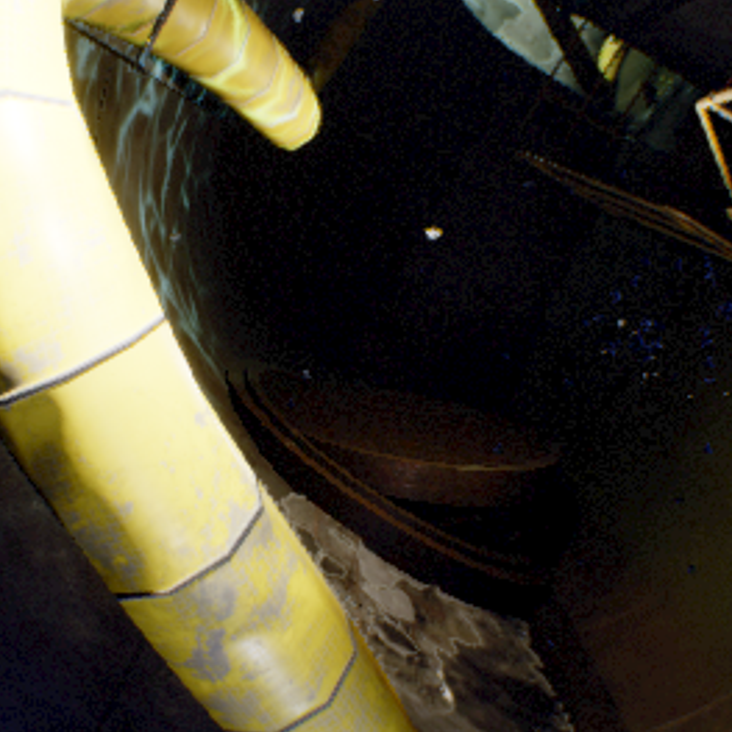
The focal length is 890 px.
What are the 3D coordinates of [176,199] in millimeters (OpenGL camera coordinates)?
(-1524, 1300, -6914)

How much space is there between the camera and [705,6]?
297 inches

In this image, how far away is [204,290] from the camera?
7.64 m

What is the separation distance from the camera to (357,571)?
547cm

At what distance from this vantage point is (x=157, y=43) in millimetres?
3514

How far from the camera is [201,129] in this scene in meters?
7.46

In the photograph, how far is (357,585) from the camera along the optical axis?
5259 millimetres

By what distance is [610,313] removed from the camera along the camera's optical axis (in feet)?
37.5

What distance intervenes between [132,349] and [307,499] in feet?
14.6

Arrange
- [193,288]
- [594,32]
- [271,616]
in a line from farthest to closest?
1. [594,32]
2. [193,288]
3. [271,616]

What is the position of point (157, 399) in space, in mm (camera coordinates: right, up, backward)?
(-421, -68, -1719)

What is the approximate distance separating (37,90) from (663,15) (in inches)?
290

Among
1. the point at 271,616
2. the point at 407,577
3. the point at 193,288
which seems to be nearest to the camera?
the point at 271,616

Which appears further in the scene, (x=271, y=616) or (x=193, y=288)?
(x=193, y=288)

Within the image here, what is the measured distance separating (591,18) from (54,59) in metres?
8.36

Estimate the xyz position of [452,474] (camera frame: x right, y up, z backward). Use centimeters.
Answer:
(55, -76, -622)

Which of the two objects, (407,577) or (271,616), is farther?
(407,577)

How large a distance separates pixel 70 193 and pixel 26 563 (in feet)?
6.31

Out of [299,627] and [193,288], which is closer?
[299,627]

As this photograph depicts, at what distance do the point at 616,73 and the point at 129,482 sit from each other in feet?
57.3

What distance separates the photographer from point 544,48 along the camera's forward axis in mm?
17392

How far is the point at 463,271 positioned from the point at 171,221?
25.3ft

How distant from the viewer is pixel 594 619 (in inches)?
257
